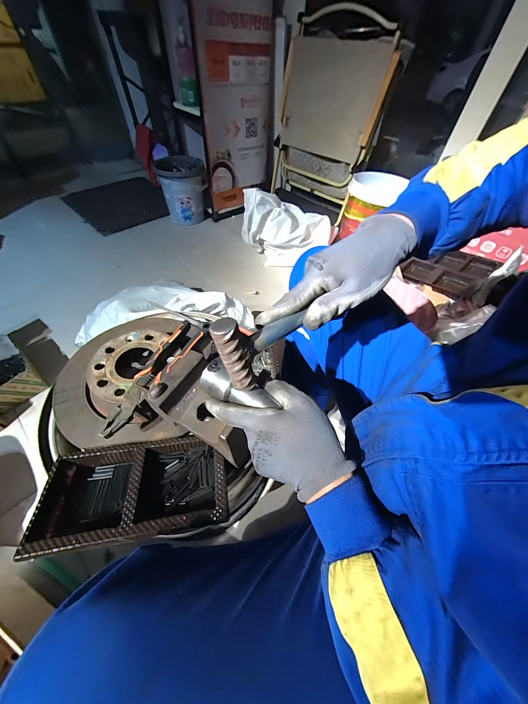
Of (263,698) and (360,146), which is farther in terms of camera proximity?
(360,146)

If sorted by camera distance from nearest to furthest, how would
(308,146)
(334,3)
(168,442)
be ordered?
(168,442), (334,3), (308,146)

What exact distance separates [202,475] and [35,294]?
1181mm

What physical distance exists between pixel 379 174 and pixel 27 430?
161.3 centimetres

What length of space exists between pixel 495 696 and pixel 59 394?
54.7cm

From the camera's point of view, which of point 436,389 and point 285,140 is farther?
point 285,140

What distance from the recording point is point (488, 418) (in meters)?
0.174

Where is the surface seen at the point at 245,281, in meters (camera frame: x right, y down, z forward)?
(-0.087, -0.330, 1.180)

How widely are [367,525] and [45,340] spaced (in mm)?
1101

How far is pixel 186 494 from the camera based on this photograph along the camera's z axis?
0.337 metres

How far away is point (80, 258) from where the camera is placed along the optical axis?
115.8 cm

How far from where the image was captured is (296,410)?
0.817 feet

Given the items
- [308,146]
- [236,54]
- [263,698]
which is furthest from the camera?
[308,146]

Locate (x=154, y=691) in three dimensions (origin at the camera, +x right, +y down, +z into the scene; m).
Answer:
(-0.067, 0.207, 0.154)

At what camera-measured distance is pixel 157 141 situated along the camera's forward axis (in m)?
1.442

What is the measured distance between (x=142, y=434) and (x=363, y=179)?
1.308m

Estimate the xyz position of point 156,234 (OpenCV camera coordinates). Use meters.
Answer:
(-0.563, -0.615, 1.327)

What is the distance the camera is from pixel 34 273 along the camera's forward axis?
1.076 m

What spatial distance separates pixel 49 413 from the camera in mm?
391

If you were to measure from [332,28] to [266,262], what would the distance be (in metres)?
0.817

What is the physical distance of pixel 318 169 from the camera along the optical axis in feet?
4.228

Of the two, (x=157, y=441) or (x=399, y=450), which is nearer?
(x=399, y=450)

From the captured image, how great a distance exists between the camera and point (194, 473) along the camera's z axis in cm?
35.6
